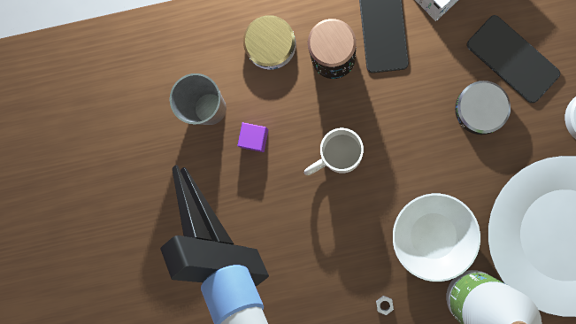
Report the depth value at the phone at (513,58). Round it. roughly 108 cm
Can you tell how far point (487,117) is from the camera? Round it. roughly 105 cm
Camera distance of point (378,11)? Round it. roughly 110 cm
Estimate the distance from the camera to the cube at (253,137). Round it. roughly 108 cm
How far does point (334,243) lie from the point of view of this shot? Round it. roughly 110 cm
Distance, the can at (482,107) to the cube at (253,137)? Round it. roughly 37 cm
